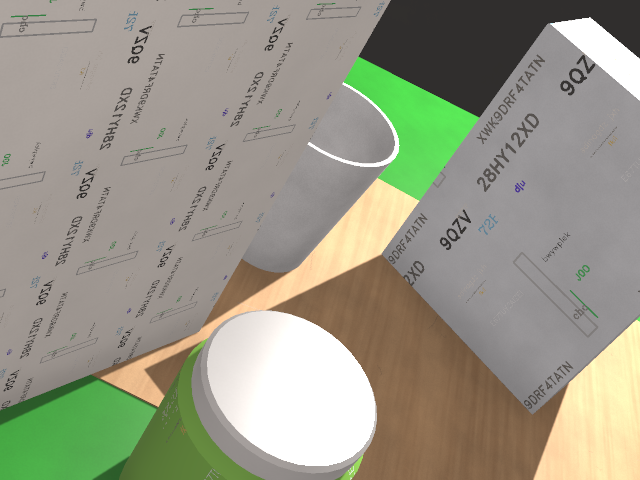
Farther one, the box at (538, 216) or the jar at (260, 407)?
The box.
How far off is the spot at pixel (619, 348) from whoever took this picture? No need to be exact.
71 centimetres.
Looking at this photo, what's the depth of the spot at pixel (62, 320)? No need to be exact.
39 centimetres.
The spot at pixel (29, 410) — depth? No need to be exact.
43 centimetres.
